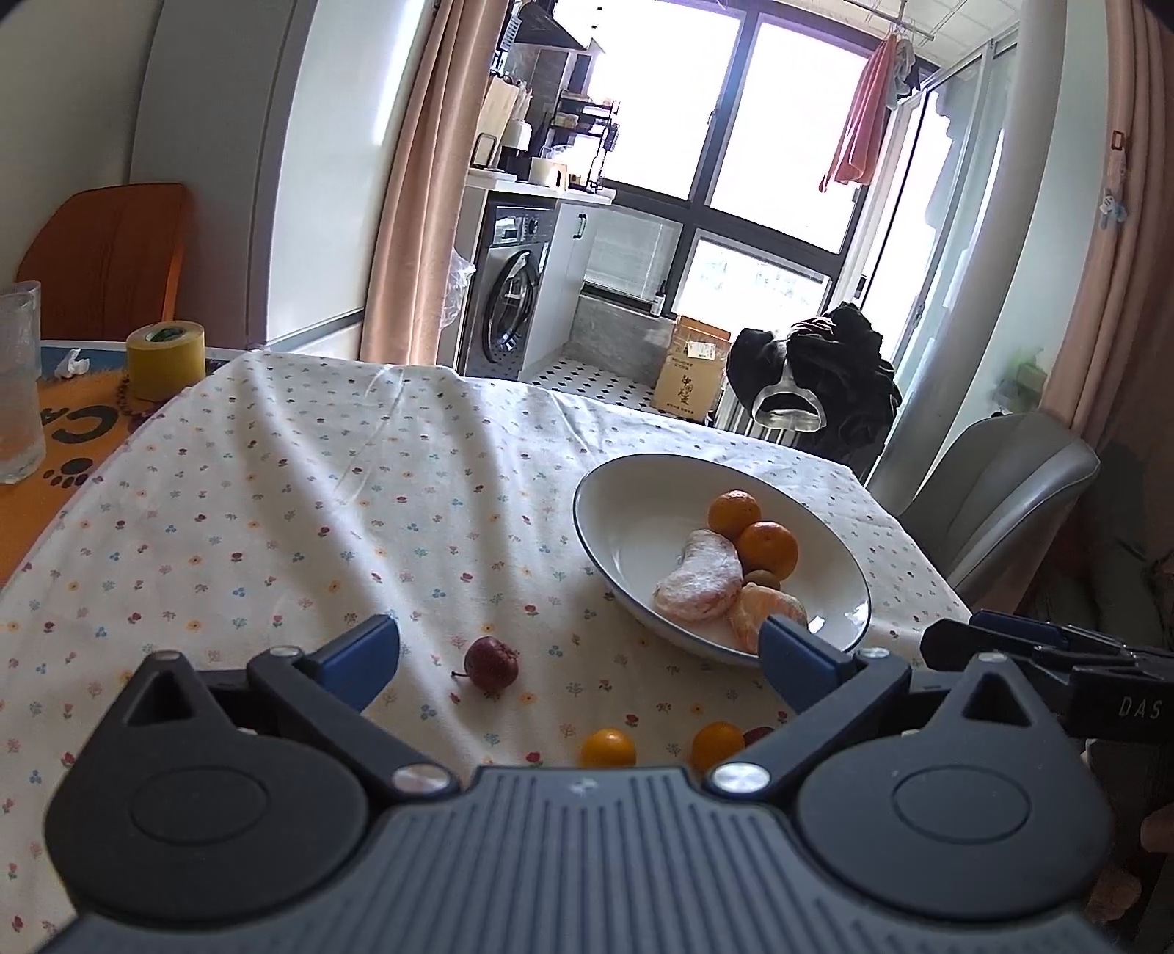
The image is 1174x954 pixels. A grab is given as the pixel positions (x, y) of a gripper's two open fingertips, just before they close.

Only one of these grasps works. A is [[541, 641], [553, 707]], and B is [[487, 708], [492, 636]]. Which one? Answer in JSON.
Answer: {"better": "B", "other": "misses"}

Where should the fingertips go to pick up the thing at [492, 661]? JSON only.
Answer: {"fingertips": [[478, 708], [503, 636]]}

